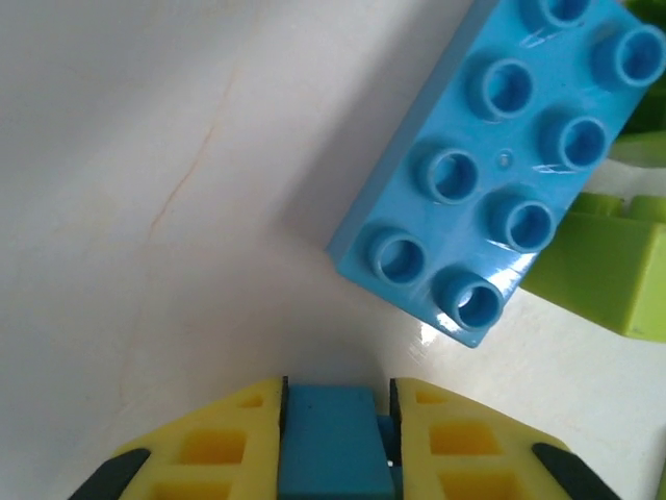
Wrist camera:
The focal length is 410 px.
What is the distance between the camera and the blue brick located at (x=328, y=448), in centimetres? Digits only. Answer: 6
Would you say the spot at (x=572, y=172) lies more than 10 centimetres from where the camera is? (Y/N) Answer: N
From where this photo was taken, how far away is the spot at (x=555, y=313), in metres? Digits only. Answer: 0.10
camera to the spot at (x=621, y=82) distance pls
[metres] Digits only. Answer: 0.07
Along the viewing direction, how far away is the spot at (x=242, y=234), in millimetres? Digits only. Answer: 87
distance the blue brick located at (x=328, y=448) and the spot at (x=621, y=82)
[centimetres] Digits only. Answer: 8
